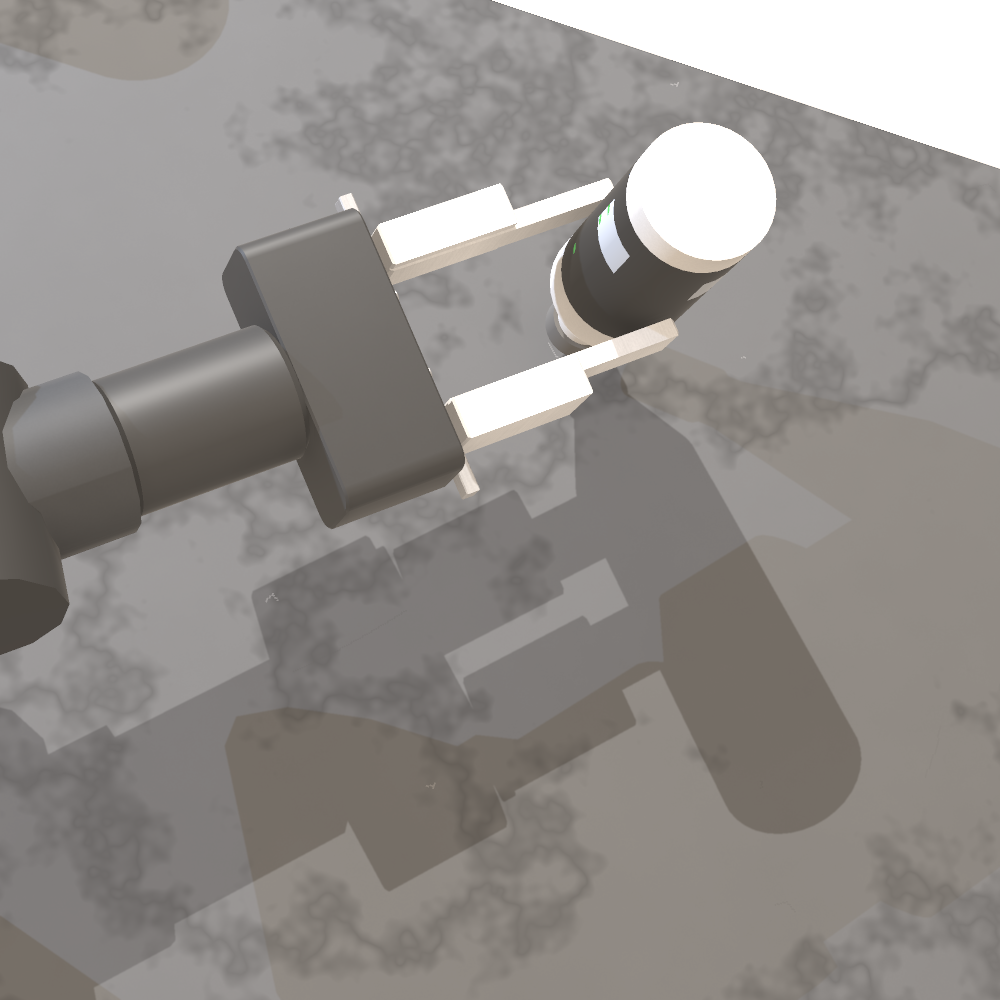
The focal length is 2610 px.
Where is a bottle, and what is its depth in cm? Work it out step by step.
Location: (660, 236)
Edges: (605, 197), (702, 294)
Apparent span = sqrt((702 - 605)^2 + (294 - 197)^2) = 137 px
True span ≈ 5.4 cm
Depth = focal length * true span / apparent span = 2610 * 5.4 / 137 = 102.9 cm
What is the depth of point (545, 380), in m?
1.047
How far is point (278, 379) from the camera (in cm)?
100.5
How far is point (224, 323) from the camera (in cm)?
117.2
